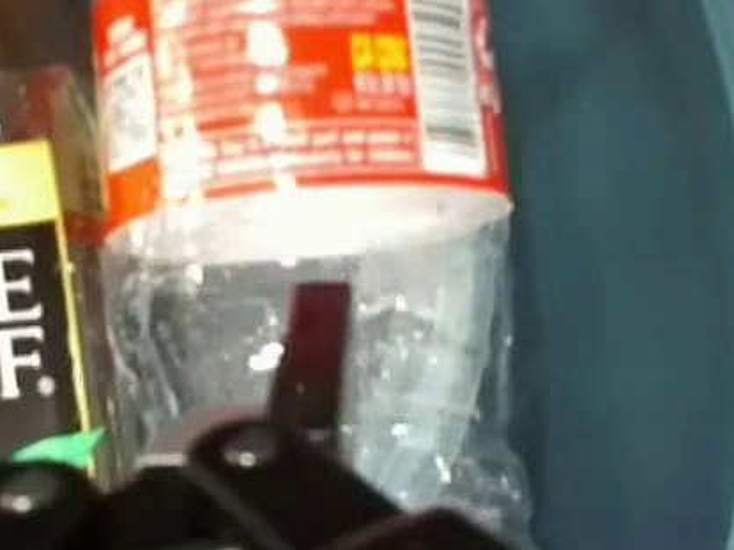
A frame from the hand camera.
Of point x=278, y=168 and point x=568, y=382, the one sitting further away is point x=568, y=382.
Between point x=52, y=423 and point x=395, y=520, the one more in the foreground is point x=395, y=520.
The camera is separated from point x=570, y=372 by 10 inches.
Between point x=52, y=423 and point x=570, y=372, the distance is 4 inches.
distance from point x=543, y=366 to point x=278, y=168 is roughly 4 inches
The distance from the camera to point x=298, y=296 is 6 inches.
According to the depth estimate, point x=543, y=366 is 10 inches from the camera.
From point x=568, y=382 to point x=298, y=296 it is 4 inches.
